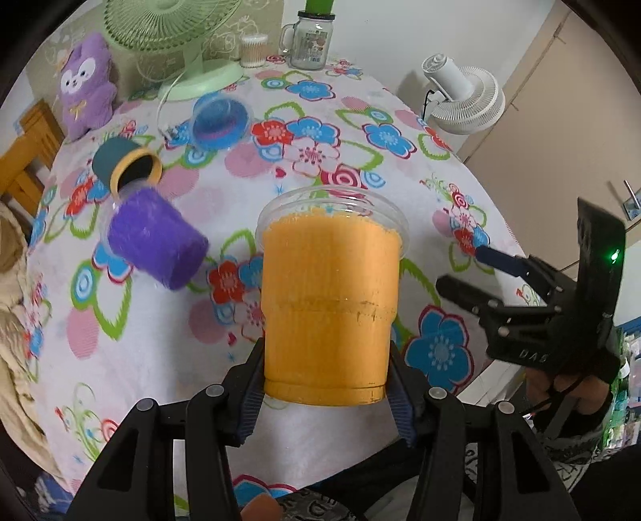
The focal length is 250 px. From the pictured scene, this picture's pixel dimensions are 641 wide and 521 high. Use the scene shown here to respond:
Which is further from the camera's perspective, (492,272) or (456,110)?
(456,110)

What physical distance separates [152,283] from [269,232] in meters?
0.163

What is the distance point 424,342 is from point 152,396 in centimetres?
24.9

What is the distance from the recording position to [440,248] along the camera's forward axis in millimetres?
252

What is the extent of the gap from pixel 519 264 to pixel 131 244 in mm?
337

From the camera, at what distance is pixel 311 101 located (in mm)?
319

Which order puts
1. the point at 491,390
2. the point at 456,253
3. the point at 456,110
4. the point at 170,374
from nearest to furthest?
the point at 170,374
the point at 456,253
the point at 456,110
the point at 491,390

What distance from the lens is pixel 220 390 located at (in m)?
0.075

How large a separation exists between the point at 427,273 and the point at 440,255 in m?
0.032

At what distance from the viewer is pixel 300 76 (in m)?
0.355

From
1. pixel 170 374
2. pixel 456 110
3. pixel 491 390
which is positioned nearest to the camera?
pixel 170 374

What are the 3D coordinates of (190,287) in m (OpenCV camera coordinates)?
(-0.117, 0.007, 0.195)

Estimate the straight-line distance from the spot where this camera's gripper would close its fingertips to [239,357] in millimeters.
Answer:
89

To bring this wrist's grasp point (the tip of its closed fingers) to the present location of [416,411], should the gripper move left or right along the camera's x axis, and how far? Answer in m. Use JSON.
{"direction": "right", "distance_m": 0.031}

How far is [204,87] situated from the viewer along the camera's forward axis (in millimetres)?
294

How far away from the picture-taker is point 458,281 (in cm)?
15.9

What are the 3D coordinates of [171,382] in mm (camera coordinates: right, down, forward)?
(-126, 85, 164)

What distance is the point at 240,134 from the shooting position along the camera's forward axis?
0.253 metres

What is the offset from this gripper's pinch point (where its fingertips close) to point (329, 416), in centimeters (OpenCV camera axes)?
(0.5, 7.5, 4.7)

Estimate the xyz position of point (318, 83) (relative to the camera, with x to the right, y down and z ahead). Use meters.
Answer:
(-0.009, -0.364, 0.350)

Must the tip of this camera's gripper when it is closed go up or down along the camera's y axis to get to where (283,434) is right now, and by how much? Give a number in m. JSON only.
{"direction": "down", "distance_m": 0.088}

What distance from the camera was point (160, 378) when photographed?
0.536 ft

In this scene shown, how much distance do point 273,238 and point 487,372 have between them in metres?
1.302

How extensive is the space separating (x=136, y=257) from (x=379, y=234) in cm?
17.3

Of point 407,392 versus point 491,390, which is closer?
point 407,392

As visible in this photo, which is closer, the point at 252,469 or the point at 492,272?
the point at 252,469

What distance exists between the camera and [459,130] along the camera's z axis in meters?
0.568
